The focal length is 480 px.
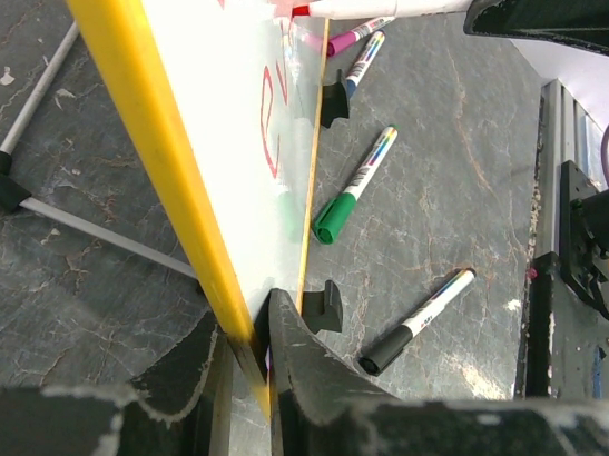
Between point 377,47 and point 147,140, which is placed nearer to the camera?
point 147,140

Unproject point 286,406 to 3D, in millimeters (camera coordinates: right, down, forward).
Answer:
(-3, 27, 72)

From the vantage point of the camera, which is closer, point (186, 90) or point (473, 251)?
point (186, 90)

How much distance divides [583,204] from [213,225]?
0.543 meters

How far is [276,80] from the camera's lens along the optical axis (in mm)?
142

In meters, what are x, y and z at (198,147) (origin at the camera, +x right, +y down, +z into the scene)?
(-0.015, -0.012, 0.069)

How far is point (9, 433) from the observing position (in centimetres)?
3.0

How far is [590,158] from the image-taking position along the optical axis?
681mm

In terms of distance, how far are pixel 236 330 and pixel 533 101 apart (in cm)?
64.3

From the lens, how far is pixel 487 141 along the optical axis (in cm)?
49.5

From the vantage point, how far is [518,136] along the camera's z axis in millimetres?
554

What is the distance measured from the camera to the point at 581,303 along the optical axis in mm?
464

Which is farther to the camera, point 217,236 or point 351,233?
point 351,233

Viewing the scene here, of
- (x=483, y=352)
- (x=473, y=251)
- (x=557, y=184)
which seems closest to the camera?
(x=483, y=352)

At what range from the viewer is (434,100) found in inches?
18.17

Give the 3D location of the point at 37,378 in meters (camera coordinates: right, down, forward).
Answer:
(-0.095, 0.054, 0.161)

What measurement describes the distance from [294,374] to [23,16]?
0.754ft

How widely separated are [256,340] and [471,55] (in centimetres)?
54.4

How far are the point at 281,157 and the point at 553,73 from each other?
2.384ft

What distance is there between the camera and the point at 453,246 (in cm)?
37.3

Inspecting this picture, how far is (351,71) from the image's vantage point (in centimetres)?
38.6

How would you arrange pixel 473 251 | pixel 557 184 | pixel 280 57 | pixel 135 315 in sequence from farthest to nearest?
1. pixel 557 184
2. pixel 473 251
3. pixel 135 315
4. pixel 280 57

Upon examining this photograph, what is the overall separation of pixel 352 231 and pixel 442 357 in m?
0.098
